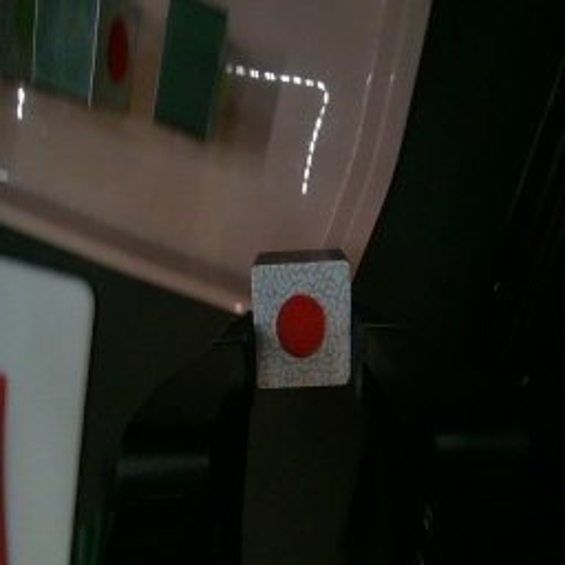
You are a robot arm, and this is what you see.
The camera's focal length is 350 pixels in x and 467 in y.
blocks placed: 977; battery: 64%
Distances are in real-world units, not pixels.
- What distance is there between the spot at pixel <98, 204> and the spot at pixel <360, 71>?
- 138 mm.
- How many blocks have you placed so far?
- 977 blocks.
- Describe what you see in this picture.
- A black gripper holds a small pale block with a red oval on its face, near a pinkish tray holding a few more blocks, in a dimly lit scene.
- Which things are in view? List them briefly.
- A black gripper, a pale block with a red oval, a pinkish tray with green and red-marked blocks, and part of a white object with red on it.
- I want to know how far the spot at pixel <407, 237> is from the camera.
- 188 mm.
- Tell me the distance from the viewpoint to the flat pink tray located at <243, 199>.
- 175 mm.
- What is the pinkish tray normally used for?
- Holding or carrying small items.
